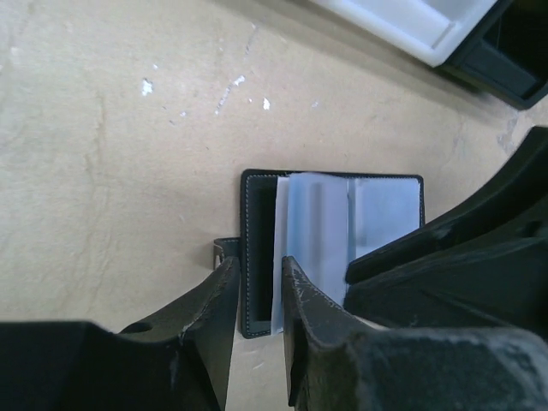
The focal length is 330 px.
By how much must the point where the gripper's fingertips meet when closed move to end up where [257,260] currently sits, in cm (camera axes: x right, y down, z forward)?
(-0.5, 0.7, 5.4)

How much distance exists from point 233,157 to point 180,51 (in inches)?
2.59

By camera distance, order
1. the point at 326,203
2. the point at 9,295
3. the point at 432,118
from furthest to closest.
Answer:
the point at 432,118
the point at 326,203
the point at 9,295

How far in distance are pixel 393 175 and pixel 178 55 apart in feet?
0.569

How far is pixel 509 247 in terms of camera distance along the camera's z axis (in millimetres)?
126

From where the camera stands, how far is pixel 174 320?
0.077 m

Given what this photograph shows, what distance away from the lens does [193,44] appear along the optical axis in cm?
18.9

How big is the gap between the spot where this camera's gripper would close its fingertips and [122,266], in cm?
7.9

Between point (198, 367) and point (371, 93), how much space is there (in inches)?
9.22

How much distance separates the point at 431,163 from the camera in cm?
28.4

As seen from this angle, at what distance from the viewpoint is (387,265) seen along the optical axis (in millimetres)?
175

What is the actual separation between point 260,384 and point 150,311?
0.088 meters

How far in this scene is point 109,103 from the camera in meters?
0.170

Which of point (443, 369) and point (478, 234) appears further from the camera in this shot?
point (478, 234)

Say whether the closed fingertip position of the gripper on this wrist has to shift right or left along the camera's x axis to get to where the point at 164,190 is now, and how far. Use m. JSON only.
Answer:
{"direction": "left", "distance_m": 0.054}

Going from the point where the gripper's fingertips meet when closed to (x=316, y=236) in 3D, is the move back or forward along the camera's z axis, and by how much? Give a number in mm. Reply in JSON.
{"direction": "forward", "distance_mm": 68}

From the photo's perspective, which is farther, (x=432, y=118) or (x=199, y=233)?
(x=432, y=118)

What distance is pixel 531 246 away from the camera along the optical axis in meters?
0.124

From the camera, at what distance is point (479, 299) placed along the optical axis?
5.45 inches

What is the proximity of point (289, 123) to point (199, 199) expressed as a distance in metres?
0.078

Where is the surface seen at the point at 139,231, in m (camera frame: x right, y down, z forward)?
(-0.074, 0.012, 0.178)

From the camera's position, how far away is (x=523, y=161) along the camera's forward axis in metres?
0.150

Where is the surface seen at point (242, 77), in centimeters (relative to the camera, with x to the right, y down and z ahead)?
(-2.2, -8.0, 20.3)

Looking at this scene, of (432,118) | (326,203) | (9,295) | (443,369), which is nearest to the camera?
(443,369)

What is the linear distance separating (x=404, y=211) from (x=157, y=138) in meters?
0.180

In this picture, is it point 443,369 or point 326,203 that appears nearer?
point 443,369

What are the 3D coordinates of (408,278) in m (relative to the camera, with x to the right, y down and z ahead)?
(0.056, 0.030, 0.143)
